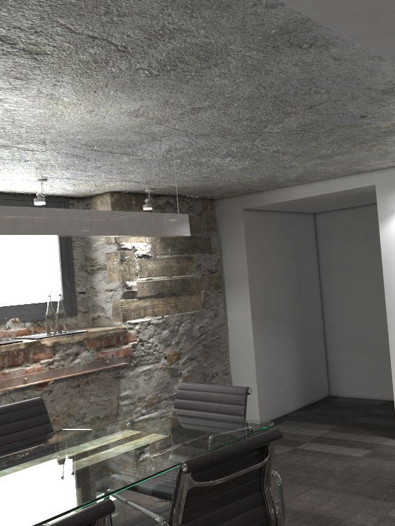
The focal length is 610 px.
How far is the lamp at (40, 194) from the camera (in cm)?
409.9
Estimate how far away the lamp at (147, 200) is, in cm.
488.6
